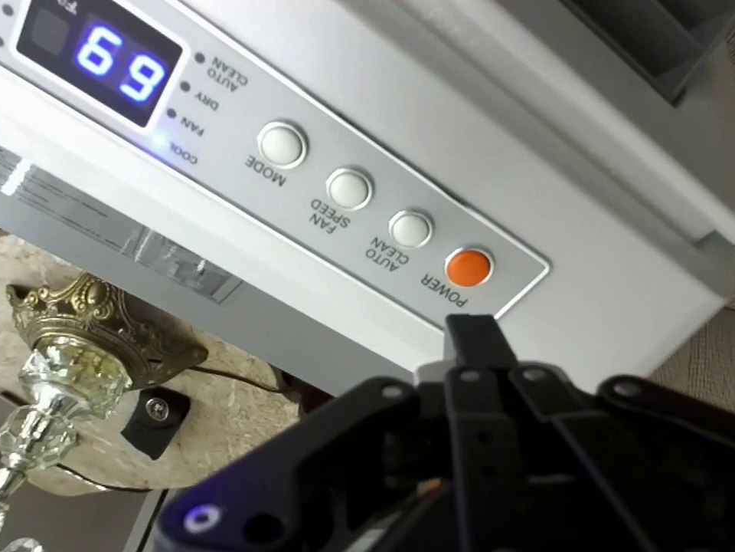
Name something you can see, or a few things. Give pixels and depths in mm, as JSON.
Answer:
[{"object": "lit display", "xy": [118, 61], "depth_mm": 172}, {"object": "orange power button", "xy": [468, 267], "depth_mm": 207}]

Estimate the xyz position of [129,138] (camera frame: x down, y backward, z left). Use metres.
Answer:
(-0.045, -0.185, 0.078)

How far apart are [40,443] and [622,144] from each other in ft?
2.00

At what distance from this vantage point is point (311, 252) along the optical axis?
207 mm

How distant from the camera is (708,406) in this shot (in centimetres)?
11.4

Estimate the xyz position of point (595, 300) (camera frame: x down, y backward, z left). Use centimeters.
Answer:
(0.9, -21.4, -8.7)

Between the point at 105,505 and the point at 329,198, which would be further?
the point at 105,505

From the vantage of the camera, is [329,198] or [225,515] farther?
[329,198]

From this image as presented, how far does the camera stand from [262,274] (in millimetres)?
214

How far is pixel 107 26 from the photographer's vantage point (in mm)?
167

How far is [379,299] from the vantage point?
0.22 metres

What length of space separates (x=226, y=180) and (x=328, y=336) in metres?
0.12

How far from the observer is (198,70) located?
174mm

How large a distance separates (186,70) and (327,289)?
0.09 m

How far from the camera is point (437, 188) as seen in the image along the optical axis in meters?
0.19

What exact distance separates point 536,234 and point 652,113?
59 mm

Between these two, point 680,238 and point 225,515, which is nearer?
point 225,515

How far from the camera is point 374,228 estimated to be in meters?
0.20
